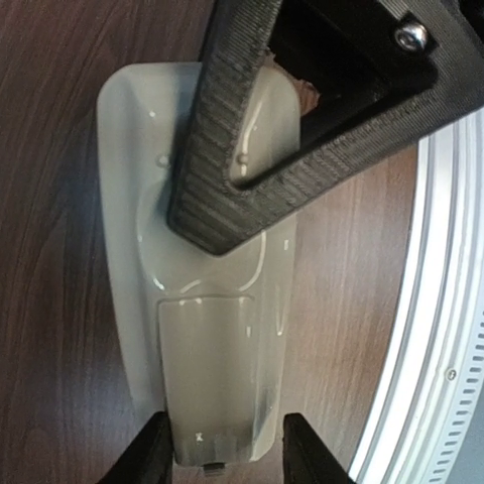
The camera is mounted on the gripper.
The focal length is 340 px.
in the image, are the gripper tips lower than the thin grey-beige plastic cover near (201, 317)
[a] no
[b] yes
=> b
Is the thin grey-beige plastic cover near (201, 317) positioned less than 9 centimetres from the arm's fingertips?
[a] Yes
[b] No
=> a
